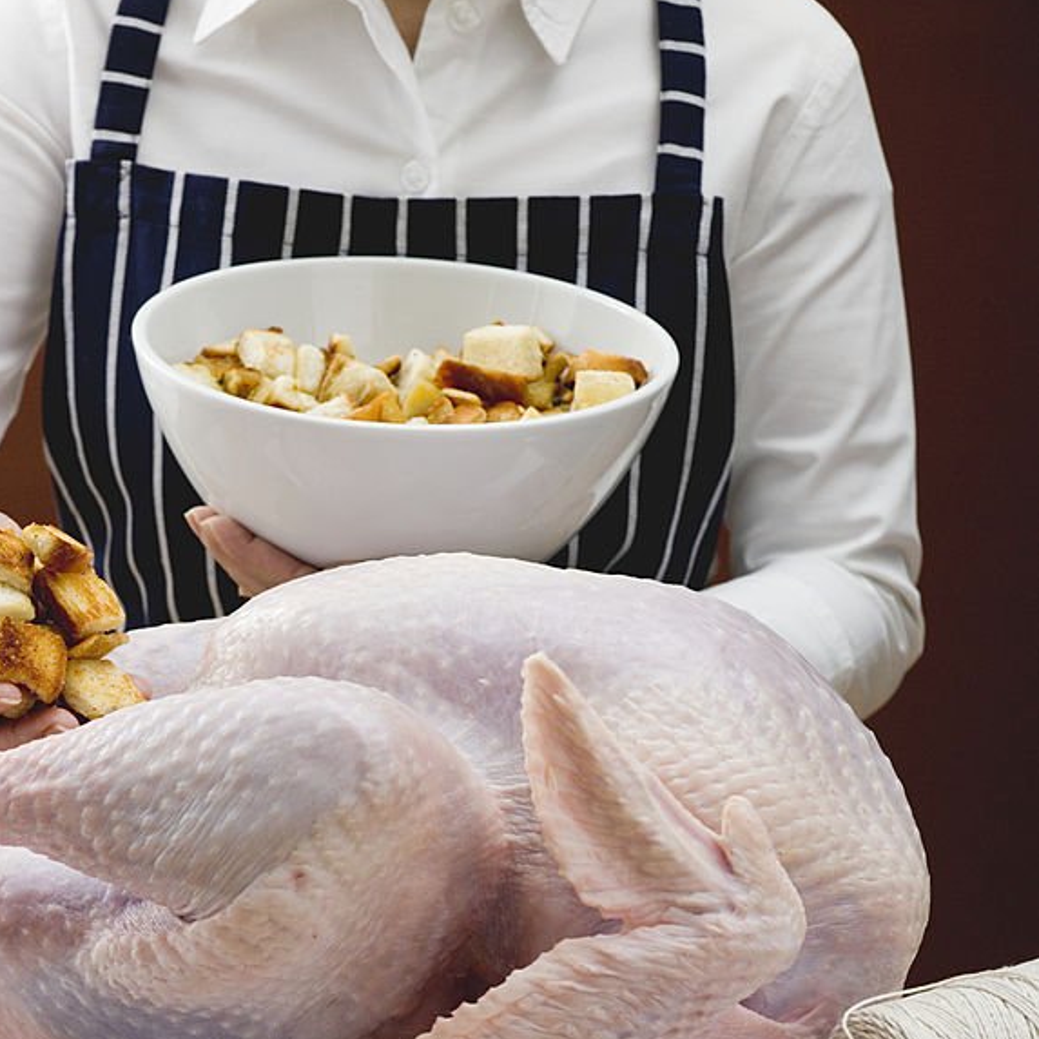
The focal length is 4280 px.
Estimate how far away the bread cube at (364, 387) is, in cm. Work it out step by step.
Edge pixels: (329, 394), (386, 366)
Physical size ≈ 2.3 cm
Apparent size = √((386 - 329)² + (394 - 366)²) = 64 px
Distance = focal length × physical size / apparent size = 4280 × 2.3 / 64 = 153.8 cm
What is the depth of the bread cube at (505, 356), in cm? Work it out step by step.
Edge pixels: (462, 341), (547, 357)
Physical size ≈ 3.2 cm
Apparent size = √((547 - 462)² + (357 - 341)²) = 86 px
Distance = focal length × physical size / apparent size = 4280 × 3.2 / 86 = 159.3 cm
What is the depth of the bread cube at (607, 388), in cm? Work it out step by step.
Edge pixels: (571, 399), (637, 388)
Physical size ≈ 2.4 cm
Apparent size = √((637 - 571)² + (399 - 388)²) = 67 px
Distance = focal length × physical size / apparent size = 4280 × 2.4 / 67 = 153.3 cm
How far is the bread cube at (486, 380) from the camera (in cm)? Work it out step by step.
Edge pixels: (436, 373), (528, 396)
Physical size ≈ 3.4 cm
Apparent size = √((528 - 436)² + (396 - 373)²) = 95 px
Distance = focal length × physical size / apparent size = 4280 × 3.4 / 95 = 153.2 cm
